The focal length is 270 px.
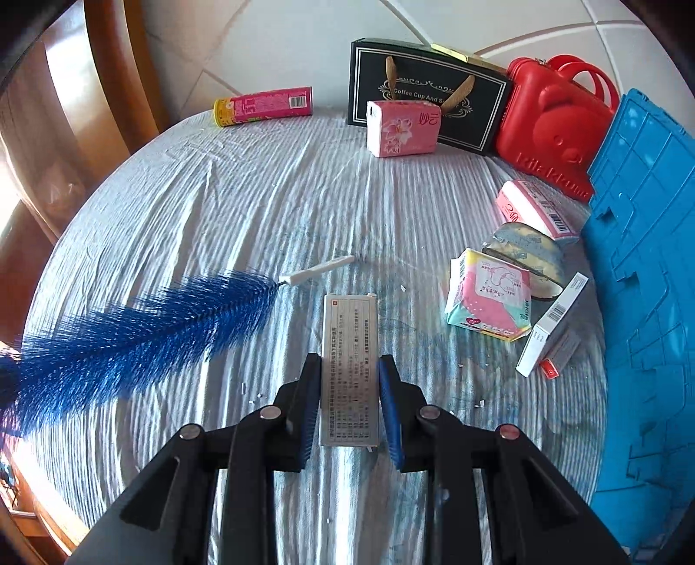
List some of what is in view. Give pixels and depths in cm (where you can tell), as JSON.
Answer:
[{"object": "cloth-covered counter", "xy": [243, 208], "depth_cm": 33.3}, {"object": "flat grey printed box", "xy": [349, 370], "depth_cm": 11.6}, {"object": "blue crate", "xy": [642, 278]}, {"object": "pink packets", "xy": [488, 296], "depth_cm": 22.7}]

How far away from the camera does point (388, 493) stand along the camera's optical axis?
0.601 ft

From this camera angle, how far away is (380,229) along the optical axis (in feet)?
1.05

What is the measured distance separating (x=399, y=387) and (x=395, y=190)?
0.33 metres

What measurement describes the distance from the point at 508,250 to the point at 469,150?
0.993 feet

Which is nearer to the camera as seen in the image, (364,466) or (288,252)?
(364,466)

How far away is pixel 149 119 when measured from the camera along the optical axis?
46.3 centimetres

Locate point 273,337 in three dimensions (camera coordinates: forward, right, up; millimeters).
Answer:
(250, -72, -41)

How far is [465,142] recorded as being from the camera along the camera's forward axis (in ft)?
1.38

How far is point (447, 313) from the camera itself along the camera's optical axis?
251mm

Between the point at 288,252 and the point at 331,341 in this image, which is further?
the point at 288,252

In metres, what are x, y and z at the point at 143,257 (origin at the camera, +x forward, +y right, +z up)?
(0.293, -0.286, 0.053)

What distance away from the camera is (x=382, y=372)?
0.361 feet

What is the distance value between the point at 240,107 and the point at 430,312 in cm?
52.9

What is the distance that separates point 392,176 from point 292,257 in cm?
20.4

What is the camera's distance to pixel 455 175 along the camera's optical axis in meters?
0.39

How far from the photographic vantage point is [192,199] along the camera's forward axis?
0.34 m

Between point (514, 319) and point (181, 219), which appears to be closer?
point (514, 319)
